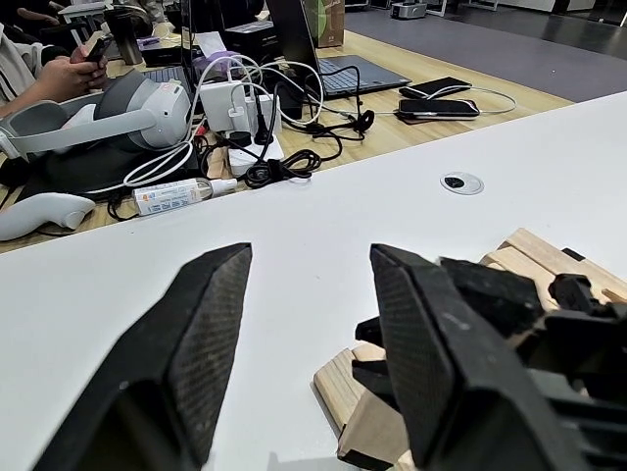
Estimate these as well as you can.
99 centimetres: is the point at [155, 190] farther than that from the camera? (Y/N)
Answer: N
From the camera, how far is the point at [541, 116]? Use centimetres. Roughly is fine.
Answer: approx. 59 centimetres
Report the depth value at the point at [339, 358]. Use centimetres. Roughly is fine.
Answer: approx. 23 centimetres
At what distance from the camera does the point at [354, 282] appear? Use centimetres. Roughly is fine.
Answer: approx. 32 centimetres
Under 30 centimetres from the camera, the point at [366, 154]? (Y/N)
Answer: N
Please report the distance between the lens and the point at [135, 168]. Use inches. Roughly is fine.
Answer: approx. 19 inches
